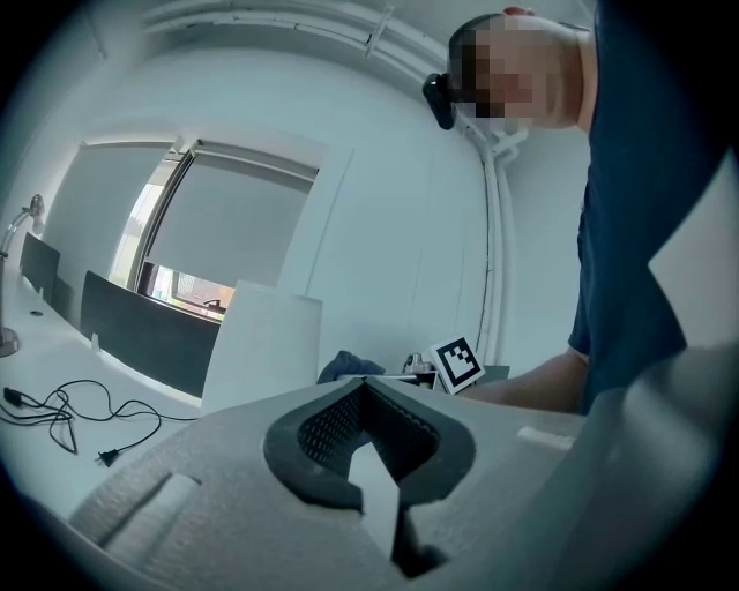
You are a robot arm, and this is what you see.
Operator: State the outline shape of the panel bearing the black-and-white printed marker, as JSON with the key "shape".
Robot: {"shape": "square"}
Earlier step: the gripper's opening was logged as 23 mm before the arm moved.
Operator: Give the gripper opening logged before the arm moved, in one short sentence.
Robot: The gripper opening was logged as 23 mm.
Operator: I want the one farther from the camera, the lamp shade located at column 265, row 343 or the cloth located at column 350, row 365.
Robot: cloth
Operator: What distance is there between the lamp shade located at column 265, row 343 and the cloth located at column 350, row 365, in centimeters? Number only.
Robot: 11.2
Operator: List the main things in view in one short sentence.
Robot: In view are a person in a dark blue top, a white desk with black cabling, a desk lamp, dark panels, a window with blinds, wall pipes and a black-and-white marker.
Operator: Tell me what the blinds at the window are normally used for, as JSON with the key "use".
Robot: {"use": "blocking light and giving privacy"}
Operator: How far away does the spot at column 254, row 207 sit from the point where this was shot, in centimeters? Number only.
Robot: 68.9
